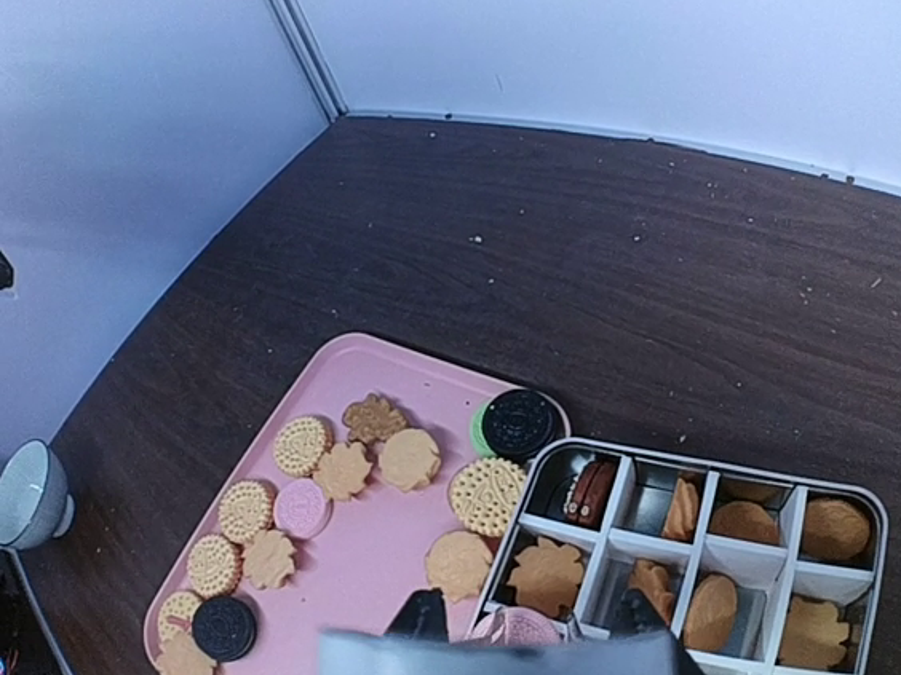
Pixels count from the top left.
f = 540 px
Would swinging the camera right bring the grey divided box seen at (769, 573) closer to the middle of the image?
Yes.
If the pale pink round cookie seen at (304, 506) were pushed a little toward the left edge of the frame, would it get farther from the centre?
Yes.
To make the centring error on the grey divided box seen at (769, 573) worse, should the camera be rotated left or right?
Left.
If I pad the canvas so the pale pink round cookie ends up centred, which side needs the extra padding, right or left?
Left.
